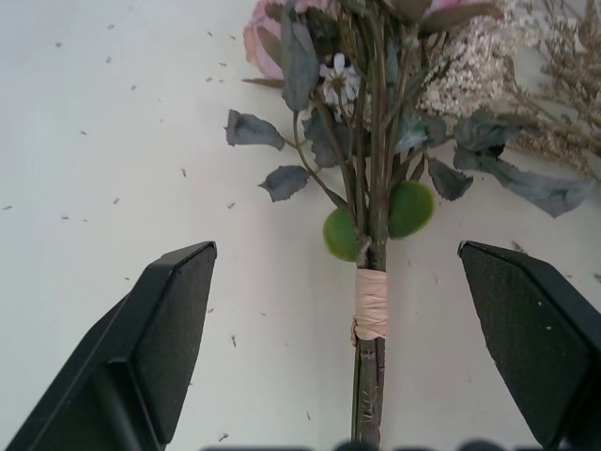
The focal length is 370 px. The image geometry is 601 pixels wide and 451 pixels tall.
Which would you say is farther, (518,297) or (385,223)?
(385,223)

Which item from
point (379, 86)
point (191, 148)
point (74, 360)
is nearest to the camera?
point (74, 360)

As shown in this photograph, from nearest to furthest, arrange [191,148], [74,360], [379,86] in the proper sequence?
[74,360]
[379,86]
[191,148]

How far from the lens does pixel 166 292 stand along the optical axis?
7.2 cm

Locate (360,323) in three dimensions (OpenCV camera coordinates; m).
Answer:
(0.023, 0.038, 0.144)

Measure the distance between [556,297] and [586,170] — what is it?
0.472 feet

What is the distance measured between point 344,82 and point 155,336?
13.5cm

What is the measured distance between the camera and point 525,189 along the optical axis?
5.70 inches

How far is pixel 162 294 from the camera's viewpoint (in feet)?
0.23

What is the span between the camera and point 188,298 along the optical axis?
0.08 metres

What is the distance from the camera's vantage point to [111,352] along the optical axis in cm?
6.0

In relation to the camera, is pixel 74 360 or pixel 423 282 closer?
pixel 74 360

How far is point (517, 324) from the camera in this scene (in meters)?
0.08

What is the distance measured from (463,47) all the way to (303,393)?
0.18 m

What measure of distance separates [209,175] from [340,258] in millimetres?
80

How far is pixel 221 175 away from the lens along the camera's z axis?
0.19 meters

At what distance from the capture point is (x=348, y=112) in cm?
16.5

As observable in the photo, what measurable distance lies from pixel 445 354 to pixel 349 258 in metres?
0.06

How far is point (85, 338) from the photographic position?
0.06 m

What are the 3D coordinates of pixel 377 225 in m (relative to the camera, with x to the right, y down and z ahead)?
(0.032, -0.001, 0.154)

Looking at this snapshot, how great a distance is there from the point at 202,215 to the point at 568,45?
0.675 feet

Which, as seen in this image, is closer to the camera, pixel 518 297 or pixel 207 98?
pixel 518 297

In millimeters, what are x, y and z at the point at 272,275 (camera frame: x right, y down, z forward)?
(-13, 23, 174)
